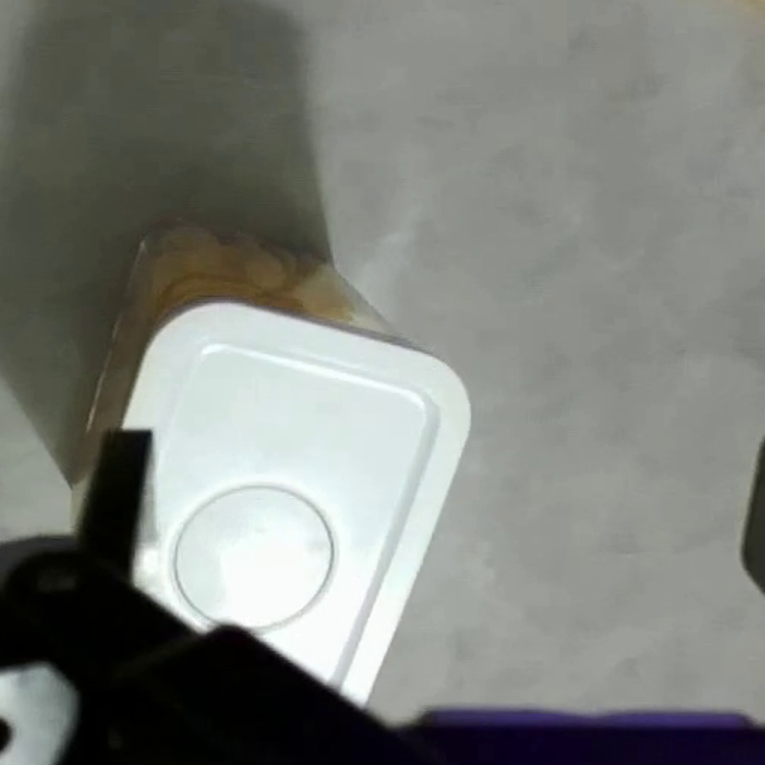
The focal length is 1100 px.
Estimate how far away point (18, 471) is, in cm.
50.5
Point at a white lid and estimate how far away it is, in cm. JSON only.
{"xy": [305, 414], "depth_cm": 33.2}
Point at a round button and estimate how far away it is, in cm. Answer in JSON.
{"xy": [251, 546], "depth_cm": 34.3}
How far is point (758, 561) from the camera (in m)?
0.158
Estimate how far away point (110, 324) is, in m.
0.489
